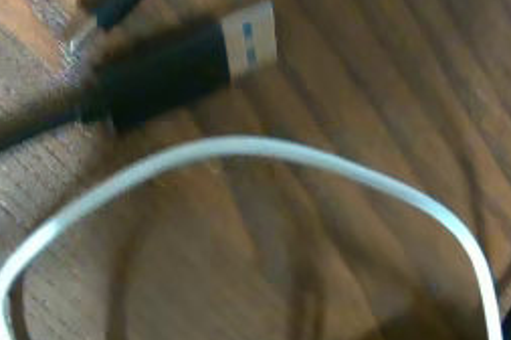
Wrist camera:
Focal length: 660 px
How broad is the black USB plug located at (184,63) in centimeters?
1.5
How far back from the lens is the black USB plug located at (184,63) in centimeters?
14.1
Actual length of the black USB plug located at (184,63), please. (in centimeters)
4.5
